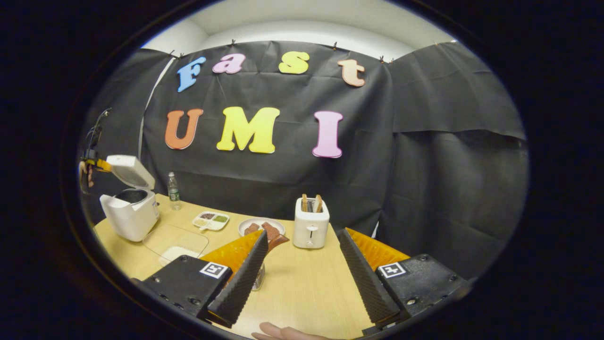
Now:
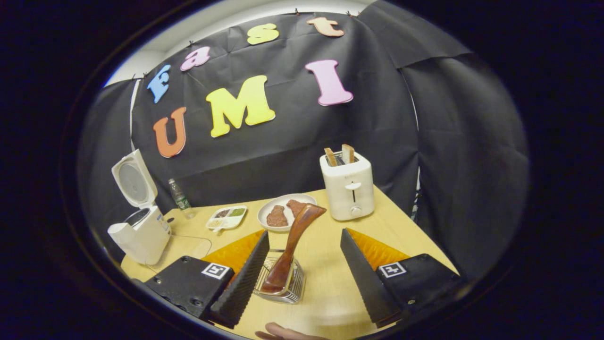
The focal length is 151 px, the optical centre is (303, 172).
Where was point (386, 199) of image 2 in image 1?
[335, 242]
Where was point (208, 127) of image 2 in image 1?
[216, 138]
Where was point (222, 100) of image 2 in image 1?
[236, 119]
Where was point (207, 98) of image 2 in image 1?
[224, 111]
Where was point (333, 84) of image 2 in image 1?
[330, 138]
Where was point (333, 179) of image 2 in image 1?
[300, 219]
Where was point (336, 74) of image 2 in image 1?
[336, 129]
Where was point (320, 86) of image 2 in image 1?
[319, 137]
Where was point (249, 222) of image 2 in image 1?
[229, 229]
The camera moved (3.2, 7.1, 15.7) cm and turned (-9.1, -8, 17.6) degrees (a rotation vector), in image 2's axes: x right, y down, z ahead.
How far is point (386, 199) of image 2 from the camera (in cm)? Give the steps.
Same point in image 1: (335, 242)
Lens distortion: too large to triangulate
Depth by eye ≈ 42.2 cm
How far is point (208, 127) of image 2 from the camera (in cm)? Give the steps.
Same point in image 1: (216, 138)
Lens distortion: too large to triangulate
Depth by eye ≈ 63.5 cm
